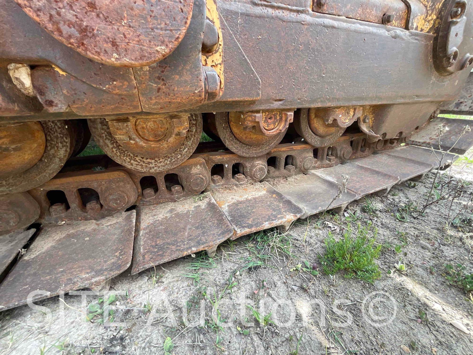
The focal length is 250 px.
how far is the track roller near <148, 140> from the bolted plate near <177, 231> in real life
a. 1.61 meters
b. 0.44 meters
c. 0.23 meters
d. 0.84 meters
c. 0.23 meters
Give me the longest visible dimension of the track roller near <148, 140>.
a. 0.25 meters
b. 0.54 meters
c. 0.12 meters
a. 0.25 meters
